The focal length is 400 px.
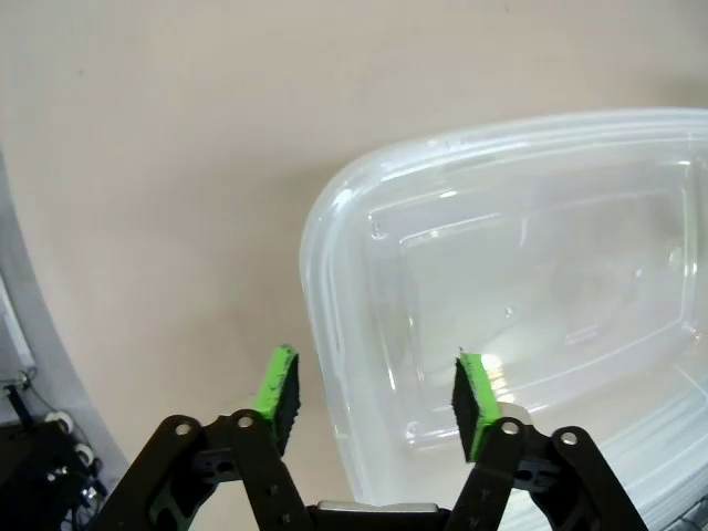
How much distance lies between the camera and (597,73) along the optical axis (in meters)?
0.207

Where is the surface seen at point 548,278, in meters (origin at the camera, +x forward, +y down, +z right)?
(0.235, 0.004, 0.123)

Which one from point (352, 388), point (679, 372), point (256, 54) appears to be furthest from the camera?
point (679, 372)

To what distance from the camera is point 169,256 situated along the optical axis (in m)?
0.211

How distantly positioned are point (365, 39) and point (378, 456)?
259 millimetres

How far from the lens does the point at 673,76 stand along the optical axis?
0.210 meters

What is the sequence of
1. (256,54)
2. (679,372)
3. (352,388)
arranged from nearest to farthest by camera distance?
1. (256,54)
2. (352,388)
3. (679,372)

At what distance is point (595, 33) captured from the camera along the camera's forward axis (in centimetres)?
20.0

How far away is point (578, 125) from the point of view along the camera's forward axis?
0.214 meters

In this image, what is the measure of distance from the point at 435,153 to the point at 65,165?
0.715ft

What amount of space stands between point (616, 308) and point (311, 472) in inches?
9.69

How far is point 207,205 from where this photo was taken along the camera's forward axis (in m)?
0.207

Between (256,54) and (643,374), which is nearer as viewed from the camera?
(256,54)

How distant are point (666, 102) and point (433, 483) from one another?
337 mm

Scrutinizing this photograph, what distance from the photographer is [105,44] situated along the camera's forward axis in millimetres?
176

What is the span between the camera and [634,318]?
0.251m

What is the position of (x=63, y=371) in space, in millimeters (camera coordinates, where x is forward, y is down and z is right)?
(1096, 344, -1000)

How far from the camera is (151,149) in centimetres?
19.6

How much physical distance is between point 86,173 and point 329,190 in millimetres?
145

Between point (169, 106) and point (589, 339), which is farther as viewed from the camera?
point (589, 339)

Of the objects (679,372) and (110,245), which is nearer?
(110,245)

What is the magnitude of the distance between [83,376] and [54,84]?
0.629 ft

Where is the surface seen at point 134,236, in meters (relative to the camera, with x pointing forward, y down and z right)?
(0.206, -0.020, -0.126)
